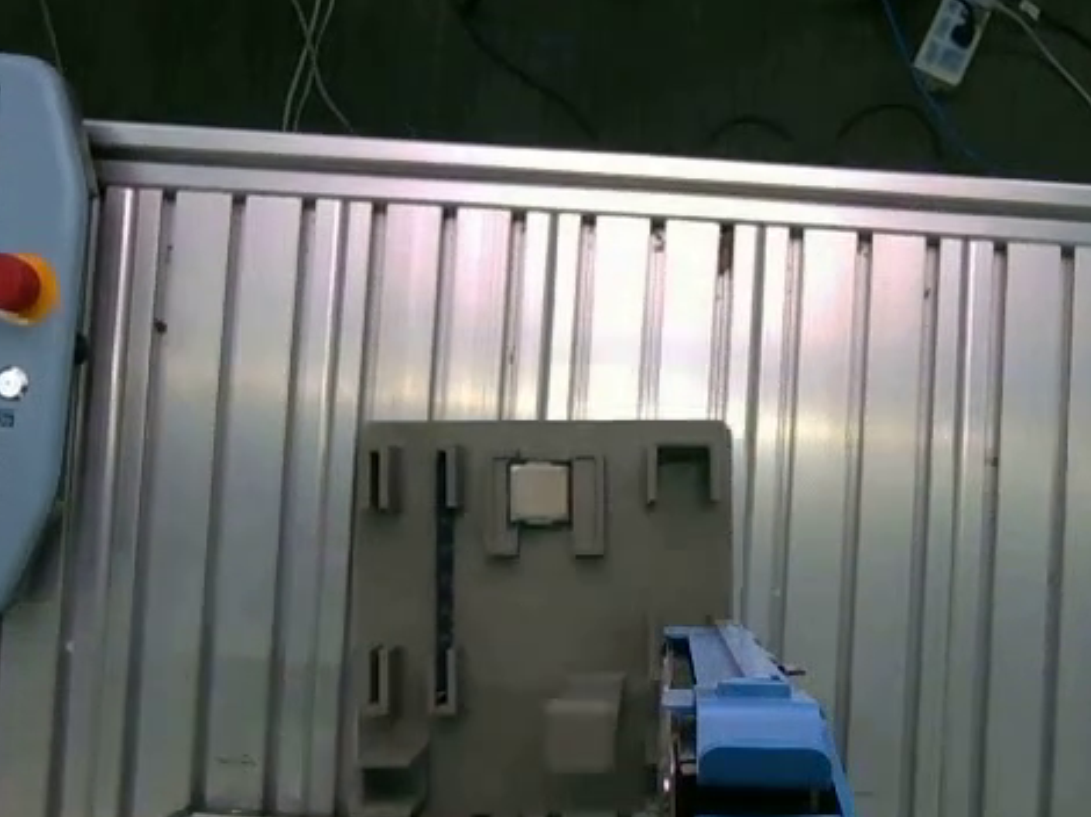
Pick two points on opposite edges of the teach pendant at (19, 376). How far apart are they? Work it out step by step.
Real size ≈ 27.8 cm
Edge pixels: (19, 56), (19, 583)
Size in pixels = 583 - 56 = 527 px
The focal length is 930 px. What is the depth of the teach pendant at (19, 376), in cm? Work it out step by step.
Distance = focal length × real size / size in pixels = 930 × 27.8 / 527 = 49.1 cm
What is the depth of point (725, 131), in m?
1.381
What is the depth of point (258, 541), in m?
0.518
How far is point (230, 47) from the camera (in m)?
1.381
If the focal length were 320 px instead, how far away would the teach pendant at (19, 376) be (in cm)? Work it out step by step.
Distance = focal length × real size / size in pixels = 320 × 27.8 / 527 = 16.9 cm
